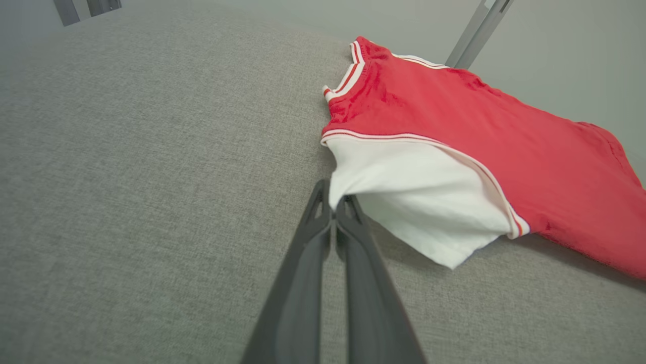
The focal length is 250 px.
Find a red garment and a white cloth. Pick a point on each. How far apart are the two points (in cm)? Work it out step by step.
Red garment: at (407, 99), depth ≈ 25.1 cm
White cloth: at (425, 208), depth ≈ 14.0 cm
Offset across the image ≈ 9.8 cm
Depth offset = 25.1 − 14.0 = 11.1 cm
Distance = √(offset across the image² + depth offset²) = √(9.8² + 11.1²) = 14.8 cm
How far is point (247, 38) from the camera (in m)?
0.297
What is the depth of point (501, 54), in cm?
67.0
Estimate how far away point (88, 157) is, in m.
0.142
